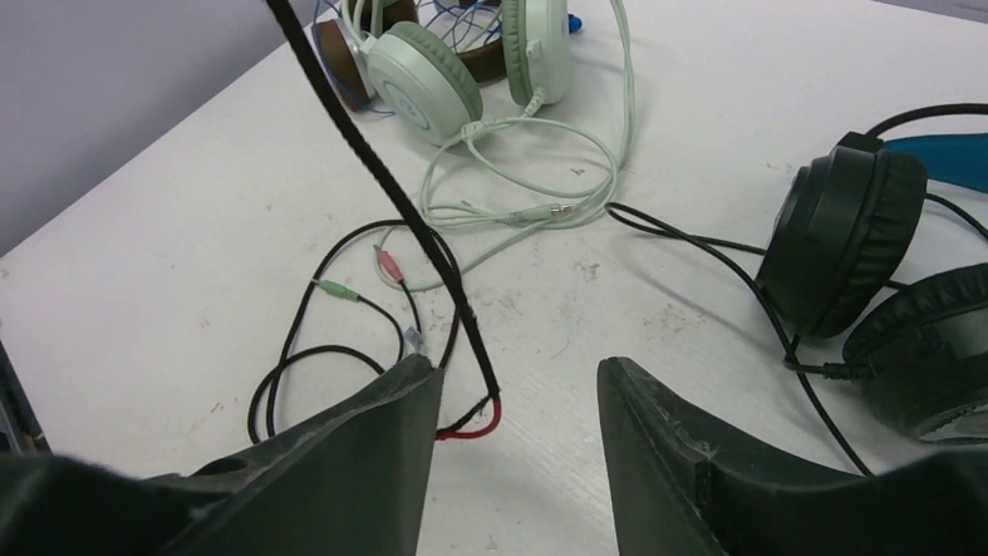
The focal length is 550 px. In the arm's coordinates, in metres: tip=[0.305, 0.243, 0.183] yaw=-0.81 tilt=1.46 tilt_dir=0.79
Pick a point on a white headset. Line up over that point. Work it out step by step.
White headset: at (423, 82)
Where the gripper would land: (599, 512)
Gap right in the image ≈ -0.101 m
Gap up in the image ≈ 0.292 m
Image right, in the arm's axes = (cos(yaw), sin(yaw)) = (cos(-0.81), sin(-0.81)) = (0.689, -0.724)
Image up, in the arm's axes = (-sin(yaw), cos(yaw)) = (0.724, 0.689)
Move = gap right · image right + gap up · image up = -0.101 · (0.689, -0.724) + 0.292 · (0.724, 0.689) = (0.142, 0.274) m
Target = tip + move = (0.305, 0.243) + (0.142, 0.274) = (0.447, 0.517) m
Length of the move = √(0.142² + 0.274²) = 0.309 m
Lined up before moving (within 0.02 m)? 0.309 ≥ 0.02, so no
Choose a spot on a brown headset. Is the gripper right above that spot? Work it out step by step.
Brown headset: at (482, 59)
Where the gripper would land: (599, 512)
Gap right in the image ≈ -0.075 m
Gap up in the image ≈ 0.387 m
Image right, in the arm's axes = (cos(yaw), sin(yaw)) = (cos(-0.81), sin(-0.81)) = (0.689, -0.724)
Image up, in the arm's axes = (-sin(yaw), cos(yaw)) = (0.724, 0.689)
Move = gap right · image right + gap up · image up = -0.075 · (0.689, -0.724) + 0.387 · (0.724, 0.689) = (0.229, 0.321) m
Target = tip + move = (0.305, 0.243) + (0.229, 0.321) = (0.534, 0.564) m
Length of the move = √(0.229² + 0.321²) = 0.394 m
Lined up (within 0.02 m)? 0.394 ≥ 0.02, so no
